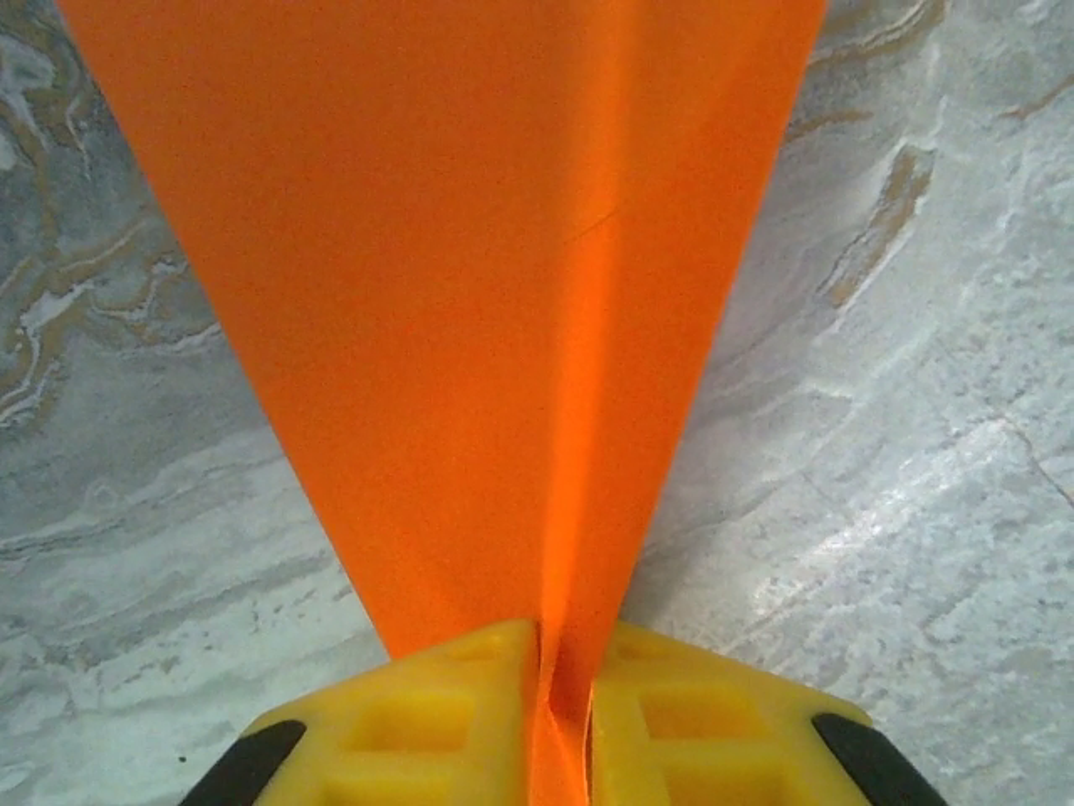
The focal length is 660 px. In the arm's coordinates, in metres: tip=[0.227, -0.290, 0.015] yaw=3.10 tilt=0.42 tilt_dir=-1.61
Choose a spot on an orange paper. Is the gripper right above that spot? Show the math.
Orange paper: at (460, 219)
Where the gripper would land: (554, 651)
Gap right in the image: about -0.011 m
Gap up in the image: about 0.060 m
Image right, in the arm's axes = (cos(yaw), sin(yaw)) = (cos(3.10), sin(3.10)) = (-0.999, 0.042)
Image up, in the arm's axes = (-sin(yaw), cos(yaw)) = (-0.042, -0.999)
Move = gap right * image right + gap up * image up = -0.011 * (-0.999, 0.042) + 0.060 * (-0.042, -0.999) = (0.008, -0.060) m
Goal = tip + move = (0.227, -0.290) + (0.008, -0.060) = (0.235, -0.350) m
Length of the move = sqrt(0.008^2 + (-0.060)^2) = 0.061 m
Lined up (within 0.02 m)? 0.061 >= 0.02, so no
